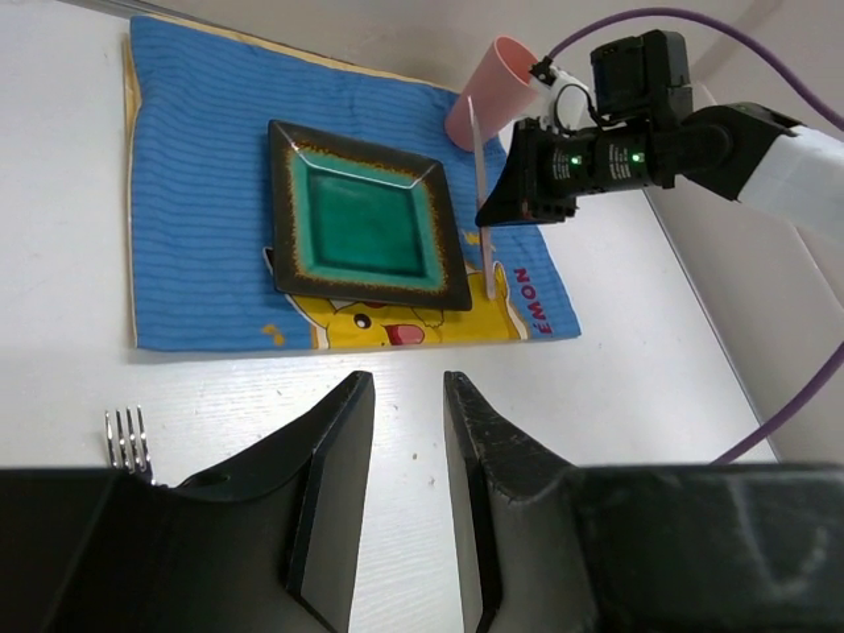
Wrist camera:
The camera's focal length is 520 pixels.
How far is the fork from where the fingertips are? (in cm)
29.3

What depth would a depth sensor at the camera report for the plate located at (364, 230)? (in cm)
53.6

left or right for the plate
left

